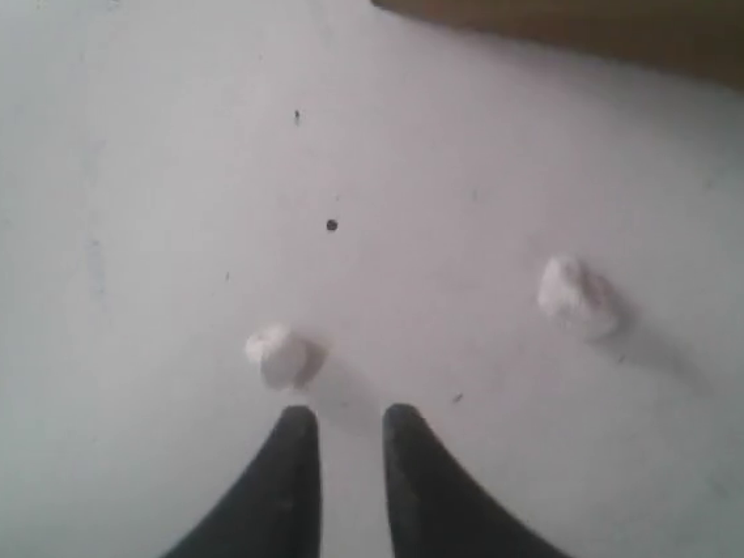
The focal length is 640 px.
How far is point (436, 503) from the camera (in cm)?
8.3
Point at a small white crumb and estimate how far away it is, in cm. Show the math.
Pixel: (575, 299)
Endpoints: (542, 275), (617, 325)
Apparent size = sqrt((617 - 542)**2 + (325 - 275)**2) = 90 px
Physical size ~ 2.8 cm
Distance = focal length * physical size / apparent size = 640 * 2.8 / 90 = 19.9 cm
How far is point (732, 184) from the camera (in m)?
0.199
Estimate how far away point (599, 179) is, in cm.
21.0
